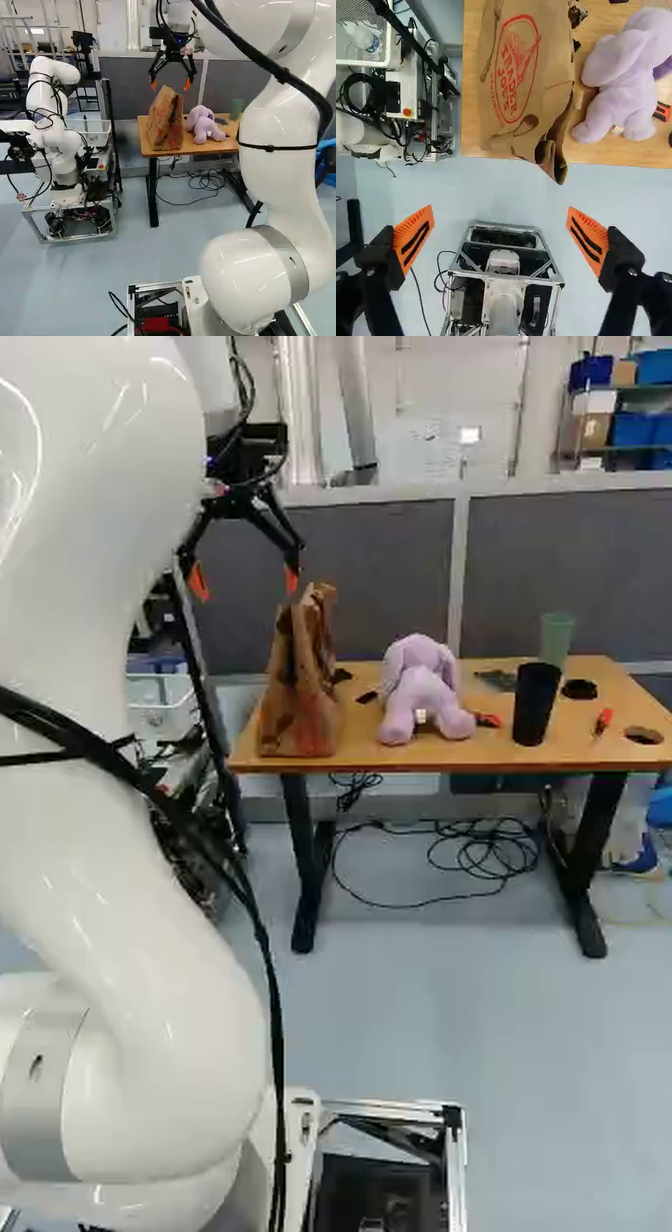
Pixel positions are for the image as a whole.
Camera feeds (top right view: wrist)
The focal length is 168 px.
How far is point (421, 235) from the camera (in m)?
0.15
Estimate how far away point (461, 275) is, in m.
0.73
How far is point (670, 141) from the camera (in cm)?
51.4
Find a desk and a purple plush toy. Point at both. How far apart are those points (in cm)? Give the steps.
Desk: pixel (472, 70), depth ≈ 49.2 cm
Purple plush toy: pixel (623, 70), depth ≈ 36.8 cm
Difference across the image ≈ 36.3 cm
Depth difference = 49.2 - 36.8 = 12.4 cm
Straight-line distance = √(difference across the image² + depth difference²) = √(36.3² + 12.4²) = 38.4 cm
